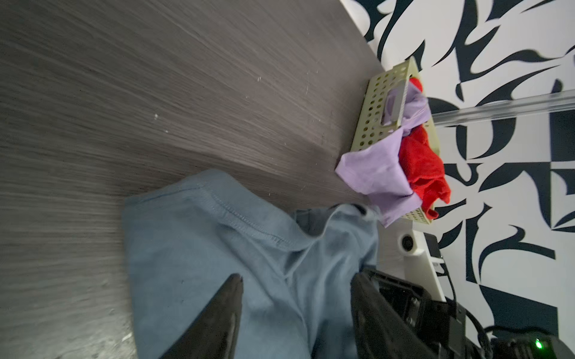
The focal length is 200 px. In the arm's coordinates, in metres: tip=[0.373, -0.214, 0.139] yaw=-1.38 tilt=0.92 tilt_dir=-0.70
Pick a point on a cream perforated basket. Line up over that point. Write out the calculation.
Cream perforated basket: at (372, 131)
Spot straight below the gripper: (192, 239)
Error right in the picture ≈ 0.276 m
Error up in the picture ≈ 0.131 m
Picture right, in the arm's axes = (cos(yaw), sin(yaw)) = (cos(-1.38), sin(-1.38)) = (0.190, -0.982)
Picture up, in the arm's axes = (-sin(yaw), cos(yaw)) = (0.982, 0.190)
Move = error right × picture right + error up × picture up = 0.276 × (0.190, -0.982) + 0.131 × (0.982, 0.190) = (0.181, -0.246) m
Target = tip + move = (0.373, -0.214) + (0.181, -0.246) = (0.554, -0.460) m
Length of the move = √(0.181² + (-0.246)²) = 0.305 m
Lined up already (within 0.02 m)? 0.305 ≥ 0.02, so no
